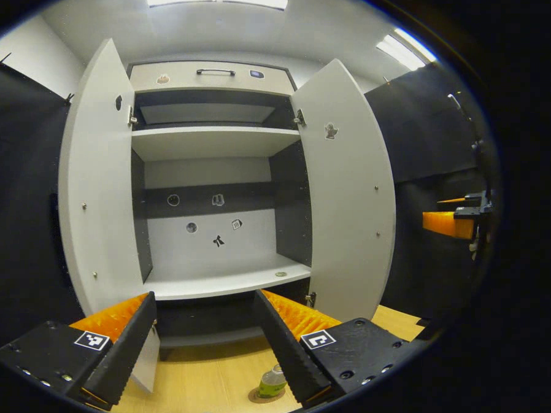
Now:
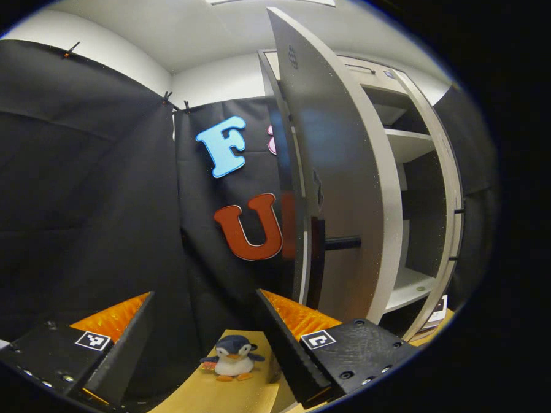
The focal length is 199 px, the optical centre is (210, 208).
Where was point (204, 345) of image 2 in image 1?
hidden
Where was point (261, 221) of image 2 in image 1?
hidden
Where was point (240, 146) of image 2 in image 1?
hidden
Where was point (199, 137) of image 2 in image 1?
hidden
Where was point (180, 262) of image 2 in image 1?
hidden
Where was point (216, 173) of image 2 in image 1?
hidden
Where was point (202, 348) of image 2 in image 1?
hidden
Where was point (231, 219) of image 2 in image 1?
hidden
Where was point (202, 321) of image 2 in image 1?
hidden
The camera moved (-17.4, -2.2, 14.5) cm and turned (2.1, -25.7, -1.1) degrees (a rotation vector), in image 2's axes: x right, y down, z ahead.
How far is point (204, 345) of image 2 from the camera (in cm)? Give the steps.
Same point in image 1: hidden, so can't triangulate
Estimated depth ≈ 99.6 cm
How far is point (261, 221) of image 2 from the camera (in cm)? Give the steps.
Same point in image 1: hidden, so can't triangulate
Estimated depth ≈ 90.4 cm
